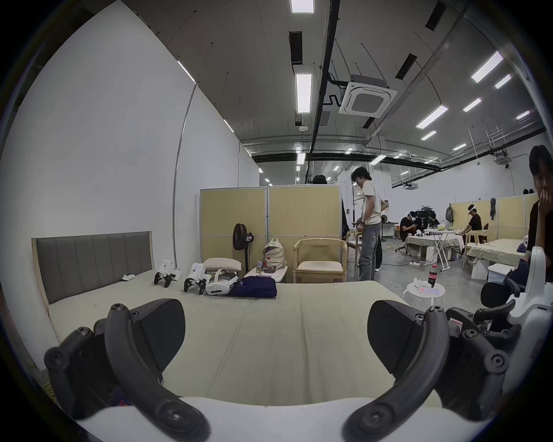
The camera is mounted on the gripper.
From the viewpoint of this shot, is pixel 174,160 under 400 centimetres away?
yep
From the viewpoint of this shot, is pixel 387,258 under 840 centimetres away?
yep
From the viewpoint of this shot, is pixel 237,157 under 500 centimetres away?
yep
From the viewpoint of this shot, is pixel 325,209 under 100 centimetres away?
nope
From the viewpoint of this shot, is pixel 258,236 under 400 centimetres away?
yep
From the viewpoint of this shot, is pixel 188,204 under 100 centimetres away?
nope
